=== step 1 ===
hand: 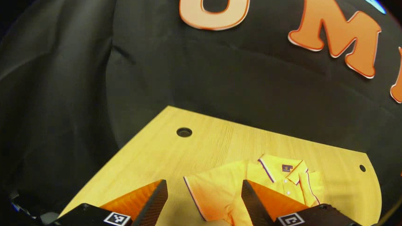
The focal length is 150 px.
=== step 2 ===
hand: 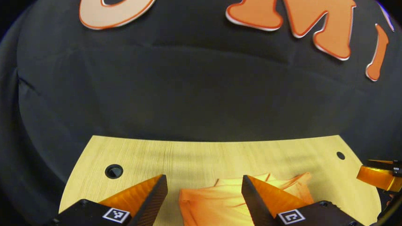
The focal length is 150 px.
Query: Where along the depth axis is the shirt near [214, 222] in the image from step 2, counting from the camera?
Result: 24.8 cm
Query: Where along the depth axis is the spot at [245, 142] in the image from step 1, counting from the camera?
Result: 52.6 cm
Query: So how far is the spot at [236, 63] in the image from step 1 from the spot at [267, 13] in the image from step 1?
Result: 24.1 cm
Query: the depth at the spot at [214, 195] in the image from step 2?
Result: 32.0 cm
